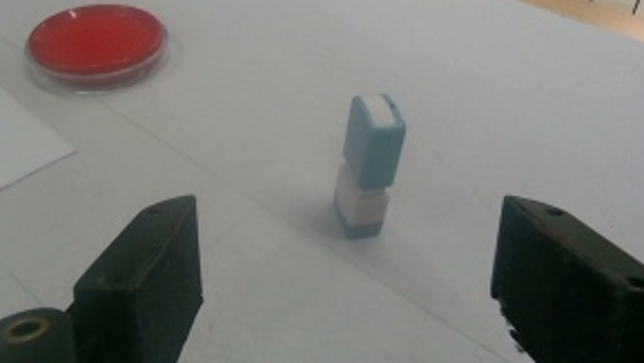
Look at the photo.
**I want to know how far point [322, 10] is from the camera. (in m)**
It's 0.359 m away.

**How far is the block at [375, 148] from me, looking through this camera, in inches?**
Roughly 6.9 in from the viewpoint.

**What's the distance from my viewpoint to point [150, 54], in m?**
Depth: 0.276 m.

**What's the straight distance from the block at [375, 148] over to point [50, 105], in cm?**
Approximately 18.9 cm.

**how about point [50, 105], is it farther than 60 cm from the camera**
nope

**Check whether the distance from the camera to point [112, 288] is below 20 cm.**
yep

